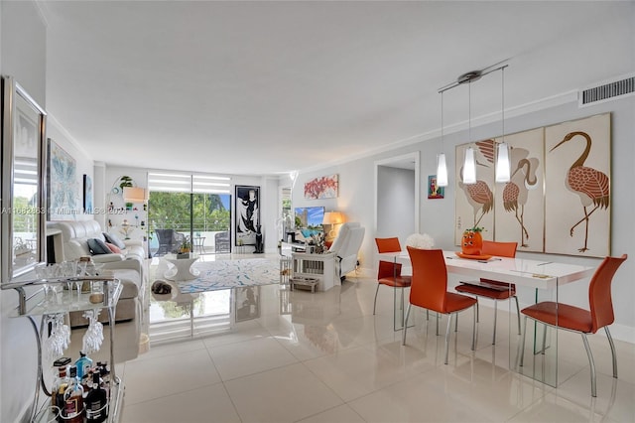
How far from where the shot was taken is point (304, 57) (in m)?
2.50

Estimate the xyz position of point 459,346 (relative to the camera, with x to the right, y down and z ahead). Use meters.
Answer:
(1.35, 1.28, 2.82)

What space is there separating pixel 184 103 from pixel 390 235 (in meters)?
4.41

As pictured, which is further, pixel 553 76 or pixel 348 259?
pixel 348 259

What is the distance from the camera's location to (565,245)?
10.9 ft

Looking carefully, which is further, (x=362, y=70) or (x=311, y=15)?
(x=362, y=70)

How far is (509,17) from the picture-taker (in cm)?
201

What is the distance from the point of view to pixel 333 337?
2.98 m

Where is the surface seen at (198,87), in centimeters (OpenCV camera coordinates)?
(-126, -131, 315)

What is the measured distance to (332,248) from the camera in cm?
514

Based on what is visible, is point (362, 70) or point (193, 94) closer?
point (362, 70)

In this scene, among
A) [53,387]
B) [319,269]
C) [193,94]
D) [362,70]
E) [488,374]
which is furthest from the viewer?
[319,269]

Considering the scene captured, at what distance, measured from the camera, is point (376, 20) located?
2.02 m

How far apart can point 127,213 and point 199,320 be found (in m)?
6.21

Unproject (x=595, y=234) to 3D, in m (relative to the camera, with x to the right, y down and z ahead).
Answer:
(2.90, 0.24, 3.09)

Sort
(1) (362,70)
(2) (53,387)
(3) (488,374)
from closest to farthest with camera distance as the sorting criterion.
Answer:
1. (2) (53,387)
2. (3) (488,374)
3. (1) (362,70)

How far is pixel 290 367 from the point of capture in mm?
2377

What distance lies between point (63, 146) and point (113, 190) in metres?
3.54

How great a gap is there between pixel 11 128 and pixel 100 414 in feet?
5.06

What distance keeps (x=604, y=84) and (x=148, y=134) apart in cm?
608

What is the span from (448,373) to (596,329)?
1.04 meters

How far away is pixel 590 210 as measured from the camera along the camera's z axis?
123 inches

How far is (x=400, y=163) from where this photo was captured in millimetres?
5746
